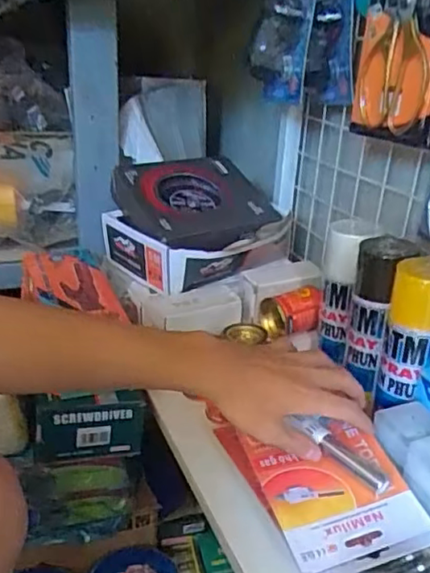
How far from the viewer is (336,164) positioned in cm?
86.9

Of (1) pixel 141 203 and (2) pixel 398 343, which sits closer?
(2) pixel 398 343

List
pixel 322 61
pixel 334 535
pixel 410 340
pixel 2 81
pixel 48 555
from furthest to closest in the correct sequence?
pixel 2 81
pixel 322 61
pixel 48 555
pixel 410 340
pixel 334 535

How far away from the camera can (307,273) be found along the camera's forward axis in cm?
84.9

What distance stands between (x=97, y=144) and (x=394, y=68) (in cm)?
42.1

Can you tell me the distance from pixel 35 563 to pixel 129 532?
0.124m

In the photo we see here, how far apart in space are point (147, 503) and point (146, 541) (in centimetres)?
6.4

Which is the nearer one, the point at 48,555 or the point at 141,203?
the point at 48,555

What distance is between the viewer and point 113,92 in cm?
88.8

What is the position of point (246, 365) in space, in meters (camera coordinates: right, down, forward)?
(0.026, 0.067, 0.492)

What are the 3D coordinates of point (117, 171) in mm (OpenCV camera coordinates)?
(-138, -158, 892)

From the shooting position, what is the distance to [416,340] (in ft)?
1.936

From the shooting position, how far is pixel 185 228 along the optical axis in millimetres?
811

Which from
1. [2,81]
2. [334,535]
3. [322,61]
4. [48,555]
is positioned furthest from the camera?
[2,81]

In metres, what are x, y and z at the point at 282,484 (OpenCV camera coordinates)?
(0.062, 0.182, 0.531)

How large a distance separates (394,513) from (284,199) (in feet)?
2.013

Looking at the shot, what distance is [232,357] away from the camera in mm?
489

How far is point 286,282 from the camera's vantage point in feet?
2.650

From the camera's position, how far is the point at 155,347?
45.4 centimetres

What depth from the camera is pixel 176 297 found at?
30.99 inches

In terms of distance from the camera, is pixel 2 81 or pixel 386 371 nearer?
pixel 386 371

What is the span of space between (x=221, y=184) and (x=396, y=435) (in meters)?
0.486
